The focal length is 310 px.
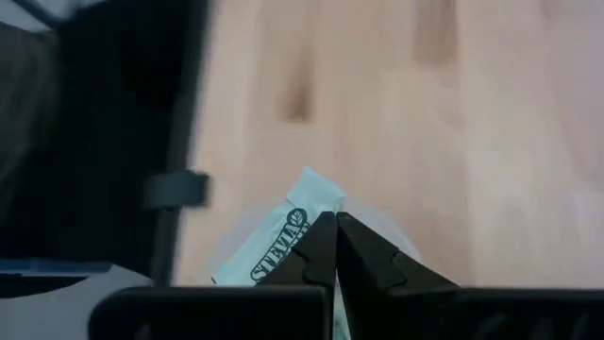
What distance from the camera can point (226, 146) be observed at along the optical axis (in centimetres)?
22.4

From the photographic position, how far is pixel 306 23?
22.7cm

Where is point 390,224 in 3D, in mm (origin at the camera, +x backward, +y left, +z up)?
(-176, -51, -31)

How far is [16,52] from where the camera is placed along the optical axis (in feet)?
1.548

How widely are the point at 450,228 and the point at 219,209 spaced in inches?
5.78

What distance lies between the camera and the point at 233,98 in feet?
0.760

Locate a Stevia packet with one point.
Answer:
(277, 247)

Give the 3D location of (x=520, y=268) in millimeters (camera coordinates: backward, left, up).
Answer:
(-152, -109, -49)

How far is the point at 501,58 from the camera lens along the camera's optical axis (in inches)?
7.03

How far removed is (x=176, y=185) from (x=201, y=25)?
0.461 feet

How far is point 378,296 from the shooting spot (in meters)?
0.061

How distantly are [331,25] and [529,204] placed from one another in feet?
0.554

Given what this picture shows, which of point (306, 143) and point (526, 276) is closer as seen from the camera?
point (526, 276)

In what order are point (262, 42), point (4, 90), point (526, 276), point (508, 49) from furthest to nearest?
point (4, 90) → point (262, 42) → point (508, 49) → point (526, 276)

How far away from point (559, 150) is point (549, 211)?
0.107 ft

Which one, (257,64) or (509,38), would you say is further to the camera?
(257,64)

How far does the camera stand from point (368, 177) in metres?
0.187

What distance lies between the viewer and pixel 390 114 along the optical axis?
19.2 cm
